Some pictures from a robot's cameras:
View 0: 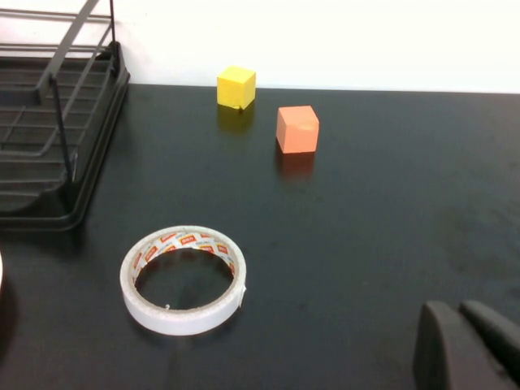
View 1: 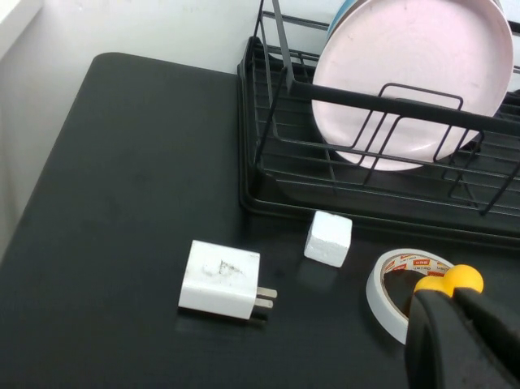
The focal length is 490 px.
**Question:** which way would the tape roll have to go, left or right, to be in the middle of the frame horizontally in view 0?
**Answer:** right

